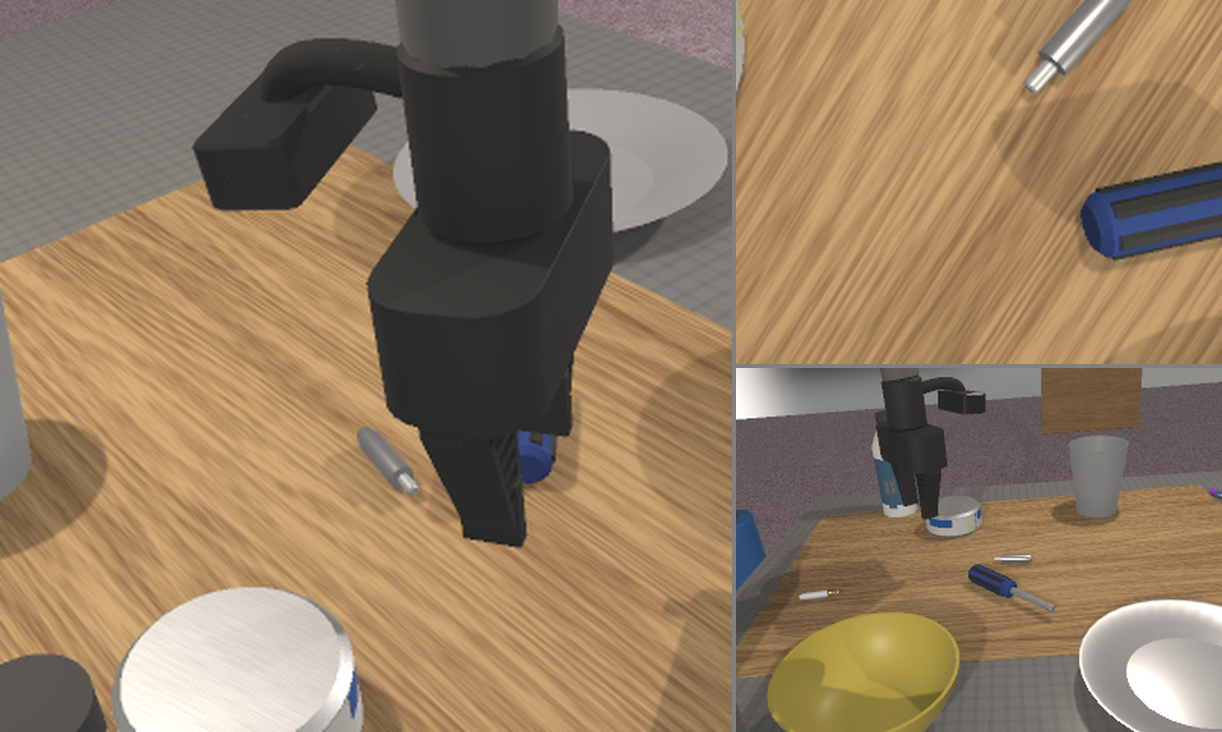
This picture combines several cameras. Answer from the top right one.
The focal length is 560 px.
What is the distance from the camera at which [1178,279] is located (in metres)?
0.21

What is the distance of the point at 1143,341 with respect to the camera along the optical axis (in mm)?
214

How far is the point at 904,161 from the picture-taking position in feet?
0.61

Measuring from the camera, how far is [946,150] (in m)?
0.19
